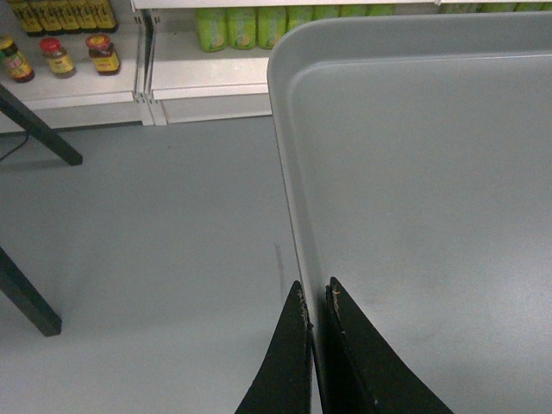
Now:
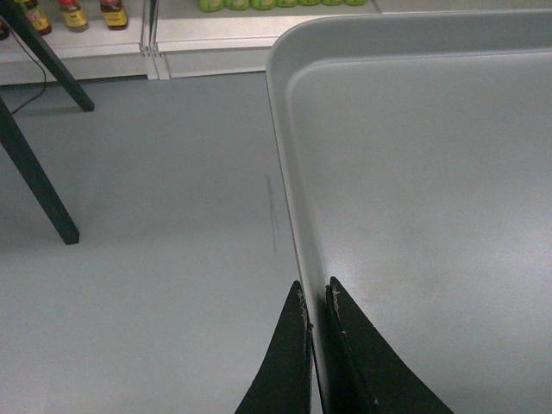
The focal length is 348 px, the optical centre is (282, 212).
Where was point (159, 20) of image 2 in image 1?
[156, 62]
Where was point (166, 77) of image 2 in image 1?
[163, 122]
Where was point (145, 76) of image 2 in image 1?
[139, 122]
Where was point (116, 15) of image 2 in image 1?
[107, 60]
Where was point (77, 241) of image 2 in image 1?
[58, 332]
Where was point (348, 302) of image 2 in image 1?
on the gripper
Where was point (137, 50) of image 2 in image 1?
[130, 99]
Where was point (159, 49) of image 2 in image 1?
[155, 97]
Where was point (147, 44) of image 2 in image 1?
[142, 90]
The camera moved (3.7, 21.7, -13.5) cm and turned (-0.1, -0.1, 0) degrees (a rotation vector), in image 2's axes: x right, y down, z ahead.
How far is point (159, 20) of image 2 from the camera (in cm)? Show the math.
Same point in image 1: (156, 62)
Lens distortion: small
Corrected for the turn = (156, 62) rotated by (0.1, 0.1, 0) degrees = (157, 61)
Shift in y = 61 - 20 = 41 px
Pixels from centre = 61 - 212 = -151 px
Depth = (focal length * move down - pixels from centre * move ahead) / shift = (348 * 21.7 - (-151) * (-13.5)) / 41 = (7551.6 - 2038.5) / 41 = 5513.1 / 41 = 134.5 cm
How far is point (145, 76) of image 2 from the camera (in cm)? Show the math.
Same point in image 1: (139, 122)
Lens distortion: small
Corrected for the turn = (139, 122) rotated by (0.1, 0.1, 0) degrees = (140, 121)
Shift in y = 121 - 76 = 45 px
Pixels from centre = 121 - 212 = -91 px
Depth = (focal length * move down - pixels from centre * move ahead) / shift = (348 * 21.7 - (-91) * (-13.5)) / 45 = (7551.6 - 1228.5) / 45 = 6323.1 / 45 = 140.5 cm
